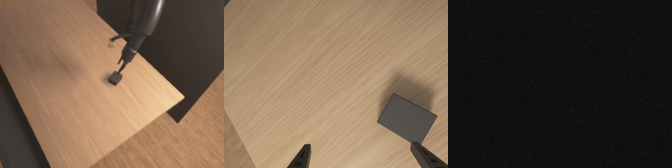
### Is the block located at column 407, row 119 more than 50 cm from where the picture was taken?
no

### Distance of the surface at column 359, row 135 from the lens? (in cm)
26.9 cm

### Quick one: depth of the surface at column 281, row 139? (in cm)
31.2 cm

### Tell me the distance from the viewpoint to the surface at column 308, row 96. (in cm)
30.6 cm

